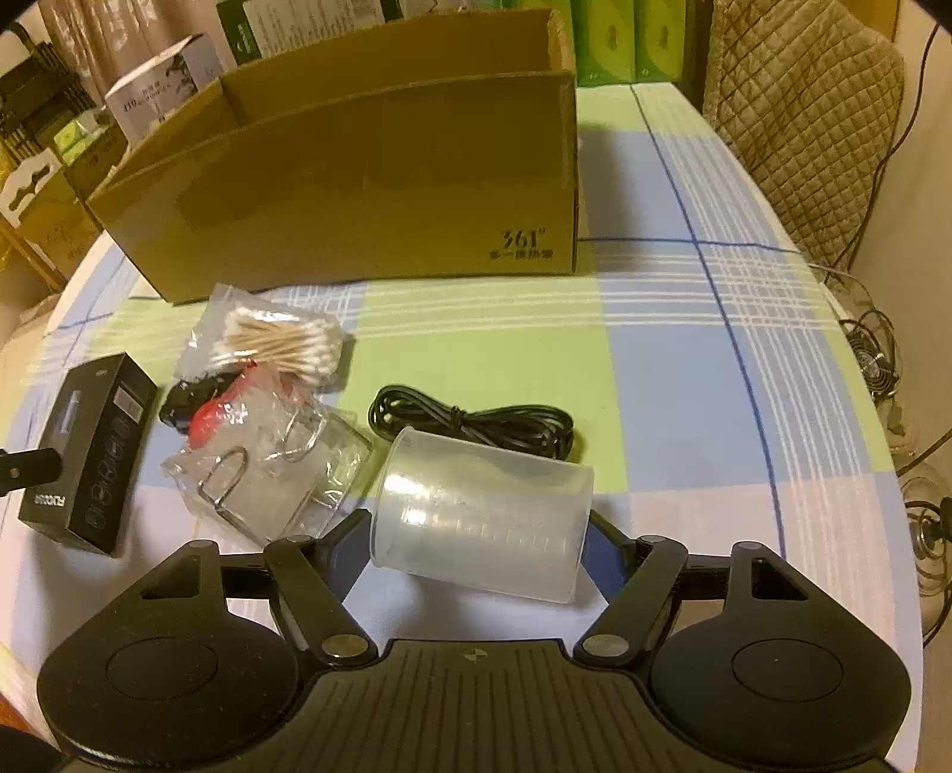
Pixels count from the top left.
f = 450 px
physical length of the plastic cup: 0.06 meters
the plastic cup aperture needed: 0.04 meters
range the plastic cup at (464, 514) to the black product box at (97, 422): 0.24 meters
